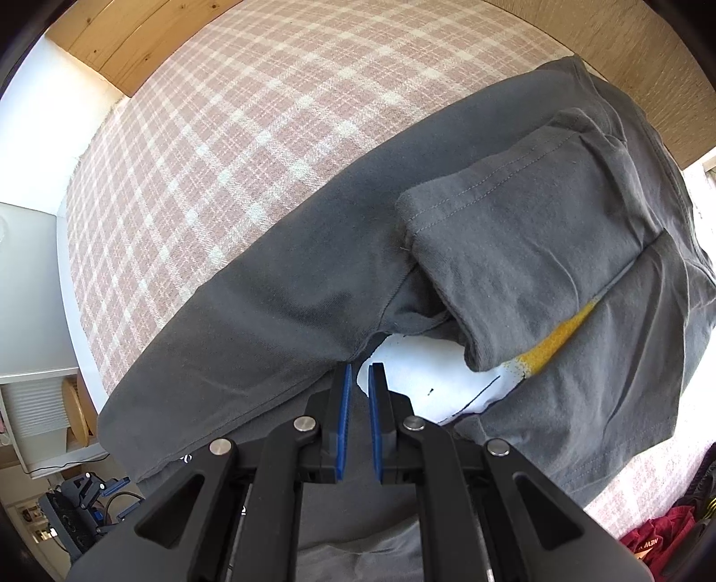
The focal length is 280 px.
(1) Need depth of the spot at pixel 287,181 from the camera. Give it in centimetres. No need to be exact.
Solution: 19
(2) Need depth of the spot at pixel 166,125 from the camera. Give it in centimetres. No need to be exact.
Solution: 23
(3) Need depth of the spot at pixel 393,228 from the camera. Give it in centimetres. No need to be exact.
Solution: 16
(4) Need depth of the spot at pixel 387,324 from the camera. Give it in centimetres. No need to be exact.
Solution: 15
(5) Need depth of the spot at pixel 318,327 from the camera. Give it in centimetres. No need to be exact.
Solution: 16
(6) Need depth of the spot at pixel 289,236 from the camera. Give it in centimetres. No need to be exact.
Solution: 17
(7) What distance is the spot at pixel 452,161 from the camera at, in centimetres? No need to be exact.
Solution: 16
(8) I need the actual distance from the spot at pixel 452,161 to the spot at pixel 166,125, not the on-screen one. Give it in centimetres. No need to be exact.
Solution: 34
